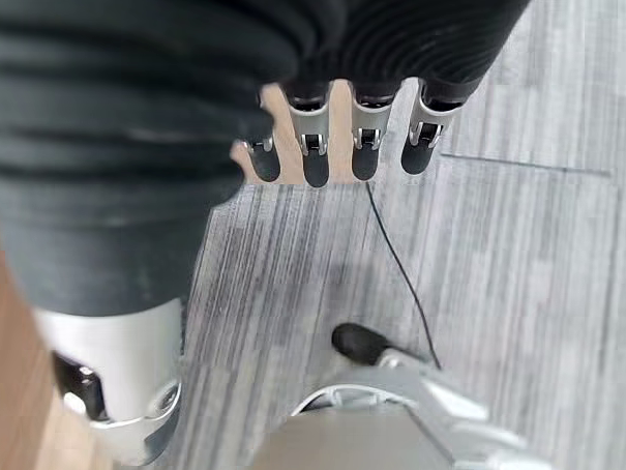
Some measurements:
<question>Estimate the real-world distance between the surface at <317, 260> and the surface at <465, 340>. Answer in cm. Leave out the unit.</question>
<answer>30.4</answer>
<question>What distance separates the surface at <509, 89> from the surface at <143, 138>? Answer in cm. Leave out the unit.</question>
<answer>76.9</answer>
<question>Please report the distance between the lens and the surface at <615, 343>. Answer in cm. Leave out the unit.</question>
<answer>56.3</answer>
<question>Farther one, the surface at <317, 260> or the surface at <143, 138>?</question>
<answer>surface at <317, 260></answer>
<question>What depth does the camera see the surface at <465, 340> at? Answer in cm. Leave out the unit.</question>
<answer>58.8</answer>
<question>Please verify whether the lens is less than 30 centimeters from the surface at <64, 463>. Reply YES or NO.</question>
<answer>NO</answer>
<question>Give me the depth of the surface at <509, 89>. Answer in cm. Leave out the unit.</question>
<answer>65.1</answer>
